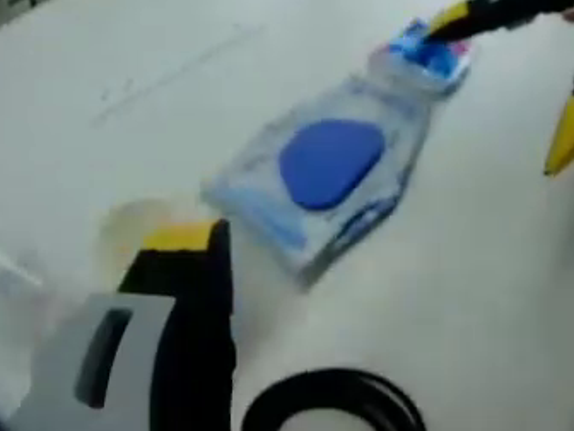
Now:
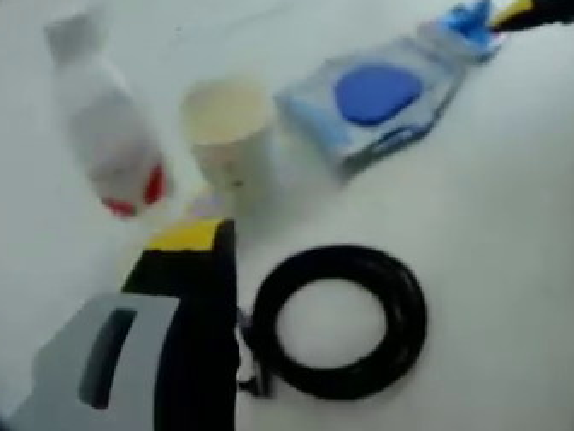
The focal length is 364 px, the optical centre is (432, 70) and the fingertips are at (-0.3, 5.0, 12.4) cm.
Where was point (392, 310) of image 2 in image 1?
out of view
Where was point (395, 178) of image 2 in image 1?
[365, 269]
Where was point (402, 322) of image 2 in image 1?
out of view
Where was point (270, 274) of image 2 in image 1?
[250, 407]
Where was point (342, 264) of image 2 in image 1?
[324, 392]
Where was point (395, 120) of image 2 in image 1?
[355, 198]
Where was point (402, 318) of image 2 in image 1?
out of view
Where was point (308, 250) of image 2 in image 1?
[284, 380]
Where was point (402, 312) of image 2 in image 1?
out of view
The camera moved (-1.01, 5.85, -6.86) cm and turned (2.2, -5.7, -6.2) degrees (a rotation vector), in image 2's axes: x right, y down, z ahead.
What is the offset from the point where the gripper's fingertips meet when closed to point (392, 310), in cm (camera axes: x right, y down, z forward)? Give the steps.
In image 1: out of view, so can't triangulate
Depth: about 18.4 cm
Right of the camera: about -2.4 cm
Down from the camera: about 14.4 cm
From the fingertips = (right, down, depth) - fingertips = (-2.4, 14.4, 18.4) - (-0.3, 5.0, 12.4) = (-2.1, 9.4, 6.0) cm
If I closed now, would that point be between the fingertips? no
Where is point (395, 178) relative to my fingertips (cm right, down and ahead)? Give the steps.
In image 1: (365, 269)
Lens distortion: too large to triangulate
Depth: about 29.2 cm
Right of the camera: about -3.0 cm
Down from the camera: about 8.9 cm
From the fingertips = (right, down, depth) - fingertips = (-3.0, 8.9, 29.2) - (-0.3, 5.0, 12.4) = (-2.7, 3.9, 16.8) cm
If I closed now, would that point be between the fingertips? no
